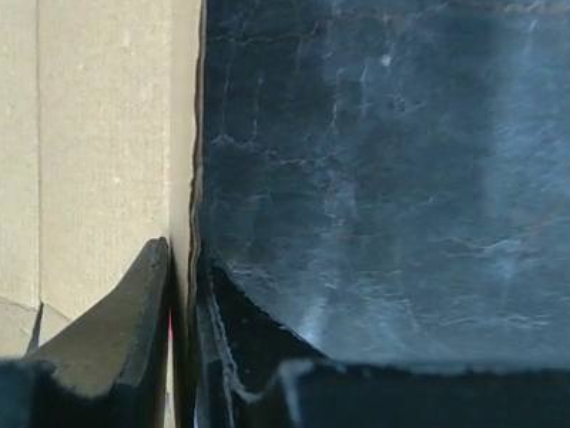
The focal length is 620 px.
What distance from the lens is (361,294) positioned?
7.19 inches

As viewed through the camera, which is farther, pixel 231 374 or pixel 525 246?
pixel 525 246

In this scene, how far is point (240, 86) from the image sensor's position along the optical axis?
0.188 metres

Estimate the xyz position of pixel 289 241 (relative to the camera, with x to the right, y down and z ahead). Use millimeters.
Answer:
(1, 8, 189)

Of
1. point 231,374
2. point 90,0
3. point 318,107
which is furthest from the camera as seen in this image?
point 90,0

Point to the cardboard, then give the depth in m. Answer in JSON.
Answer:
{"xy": [12, 52], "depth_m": 0.219}

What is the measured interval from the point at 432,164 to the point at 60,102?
12.9 cm

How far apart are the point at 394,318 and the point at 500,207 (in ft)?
0.136

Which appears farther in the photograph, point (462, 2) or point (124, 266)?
point (124, 266)

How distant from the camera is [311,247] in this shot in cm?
18.7

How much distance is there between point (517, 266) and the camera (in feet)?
0.544

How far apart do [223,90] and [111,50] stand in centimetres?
4.3

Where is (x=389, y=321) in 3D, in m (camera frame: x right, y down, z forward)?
(0.028, 0.030, 0.180)

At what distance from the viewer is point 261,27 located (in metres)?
0.183

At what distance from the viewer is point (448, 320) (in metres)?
0.174

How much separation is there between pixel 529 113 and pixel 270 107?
0.226ft

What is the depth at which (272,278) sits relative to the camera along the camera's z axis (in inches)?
7.58

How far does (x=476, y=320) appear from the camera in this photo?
0.562ft
